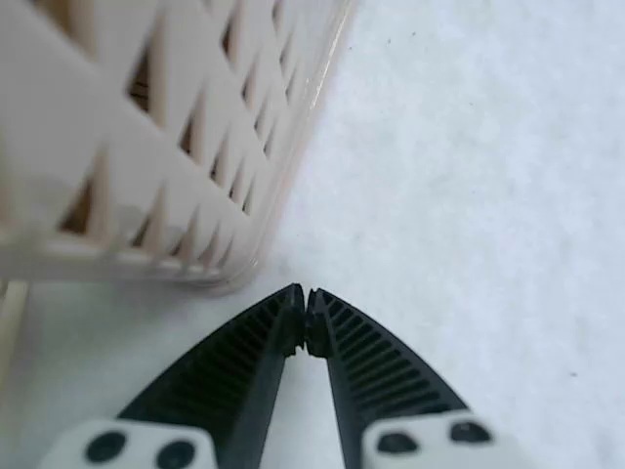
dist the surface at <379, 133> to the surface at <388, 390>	0.090 metres
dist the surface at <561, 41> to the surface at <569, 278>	0.082 metres
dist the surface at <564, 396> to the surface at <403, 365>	0.082 metres
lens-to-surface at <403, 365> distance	0.094 metres
